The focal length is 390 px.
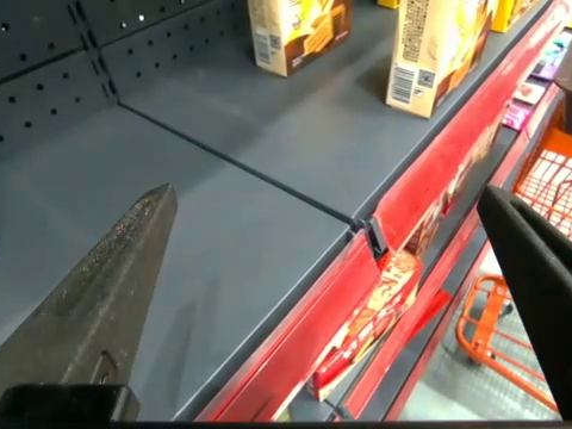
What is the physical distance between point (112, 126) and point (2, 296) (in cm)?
18.4

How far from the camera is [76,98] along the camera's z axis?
383 millimetres

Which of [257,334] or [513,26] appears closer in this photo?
[257,334]

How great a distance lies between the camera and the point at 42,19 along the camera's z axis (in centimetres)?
33.7

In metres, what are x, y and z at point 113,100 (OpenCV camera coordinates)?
(-0.179, -0.118, 0.411)

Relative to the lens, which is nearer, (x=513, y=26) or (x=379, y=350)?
(x=513, y=26)

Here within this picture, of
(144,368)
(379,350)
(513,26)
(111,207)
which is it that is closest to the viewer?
(144,368)

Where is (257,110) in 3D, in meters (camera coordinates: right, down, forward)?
(-0.027, -0.102, 0.384)

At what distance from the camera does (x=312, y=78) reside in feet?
1.39

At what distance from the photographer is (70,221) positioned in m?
0.30

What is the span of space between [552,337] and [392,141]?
271 mm

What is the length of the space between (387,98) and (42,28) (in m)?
0.31

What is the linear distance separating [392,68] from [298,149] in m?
0.12

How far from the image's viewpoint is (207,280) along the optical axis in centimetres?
25.2

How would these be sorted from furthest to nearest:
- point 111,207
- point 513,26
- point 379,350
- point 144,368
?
point 379,350 → point 513,26 → point 111,207 → point 144,368

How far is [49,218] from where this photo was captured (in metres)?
0.30

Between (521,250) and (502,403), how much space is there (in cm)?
116.5

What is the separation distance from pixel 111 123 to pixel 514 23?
480 millimetres

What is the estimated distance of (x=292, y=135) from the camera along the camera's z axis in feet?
1.16

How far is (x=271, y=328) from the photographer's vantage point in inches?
9.28

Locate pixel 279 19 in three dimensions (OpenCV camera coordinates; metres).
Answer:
(-0.006, -0.191, 0.385)

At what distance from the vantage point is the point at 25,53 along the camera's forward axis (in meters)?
0.34

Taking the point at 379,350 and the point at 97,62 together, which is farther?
the point at 379,350
